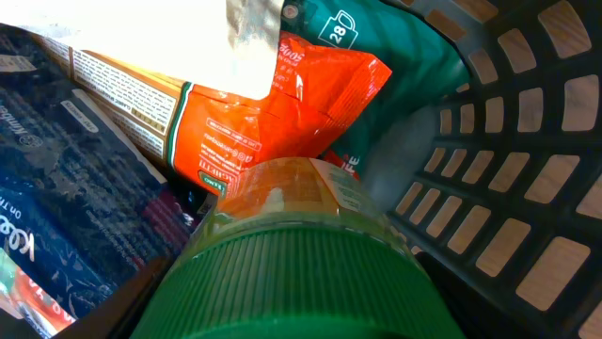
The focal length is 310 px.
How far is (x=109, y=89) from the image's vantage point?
15.3cm

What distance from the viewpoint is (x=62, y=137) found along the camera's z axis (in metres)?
0.136

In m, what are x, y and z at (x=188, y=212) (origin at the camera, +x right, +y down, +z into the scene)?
(-0.053, 0.021, 0.147)

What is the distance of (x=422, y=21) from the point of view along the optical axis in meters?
0.159

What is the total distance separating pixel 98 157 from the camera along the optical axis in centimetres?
13.8

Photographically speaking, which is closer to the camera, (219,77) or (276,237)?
(276,237)

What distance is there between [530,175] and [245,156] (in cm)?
12.0

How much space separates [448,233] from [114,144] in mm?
171

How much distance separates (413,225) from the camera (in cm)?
18.5

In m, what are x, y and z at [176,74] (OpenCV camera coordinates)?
(-0.053, -0.040, 0.131)

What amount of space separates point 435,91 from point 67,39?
0.186m

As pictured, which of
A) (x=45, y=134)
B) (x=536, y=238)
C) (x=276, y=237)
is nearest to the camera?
(x=276, y=237)

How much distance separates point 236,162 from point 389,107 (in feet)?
0.299

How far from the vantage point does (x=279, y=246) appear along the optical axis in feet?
0.208

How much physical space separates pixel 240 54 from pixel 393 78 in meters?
0.081

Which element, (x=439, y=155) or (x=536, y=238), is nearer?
(x=536, y=238)

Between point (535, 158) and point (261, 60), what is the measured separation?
0.399 ft

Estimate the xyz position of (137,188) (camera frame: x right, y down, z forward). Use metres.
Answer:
(-0.073, 0.009, 0.139)

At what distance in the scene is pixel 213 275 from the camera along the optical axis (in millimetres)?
62

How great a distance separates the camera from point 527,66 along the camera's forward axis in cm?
13.5

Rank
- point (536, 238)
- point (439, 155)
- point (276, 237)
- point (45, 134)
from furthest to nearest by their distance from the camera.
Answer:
1. point (439, 155)
2. point (45, 134)
3. point (536, 238)
4. point (276, 237)

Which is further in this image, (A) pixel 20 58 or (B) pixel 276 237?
(A) pixel 20 58

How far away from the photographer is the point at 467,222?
14.5 cm
